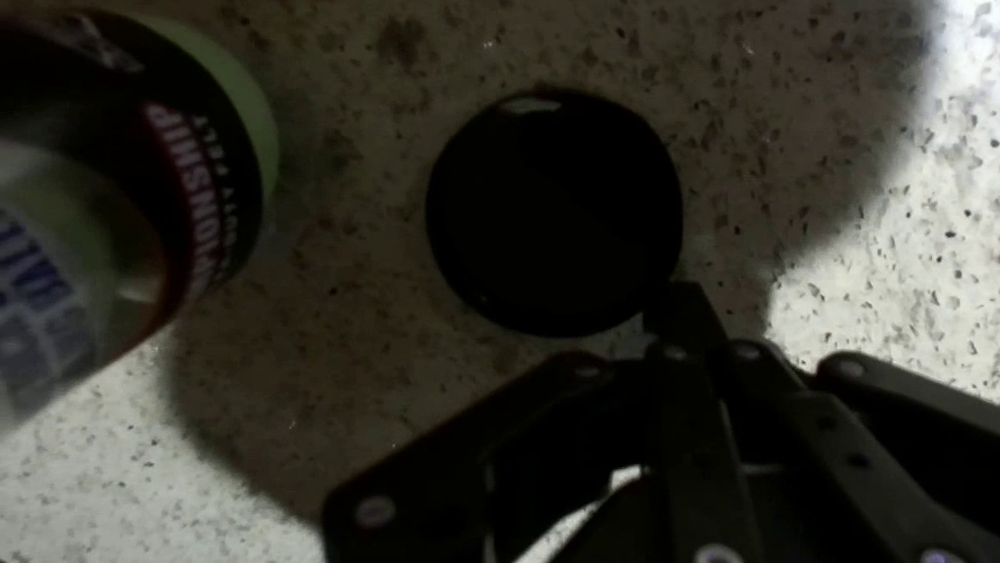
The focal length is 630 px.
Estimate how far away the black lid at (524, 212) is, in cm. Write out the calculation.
Real size ≈ 7.6 cm
Endpoints: (425, 212), (682, 212)
Size in pixels = 682 - 425 = 257 px
Depth = focal length × real size / size in pixels = 630 × 7.6 / 257 = 18.6 cm
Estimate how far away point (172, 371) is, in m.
0.236
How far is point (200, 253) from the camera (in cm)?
13.9
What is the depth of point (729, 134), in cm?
17.9
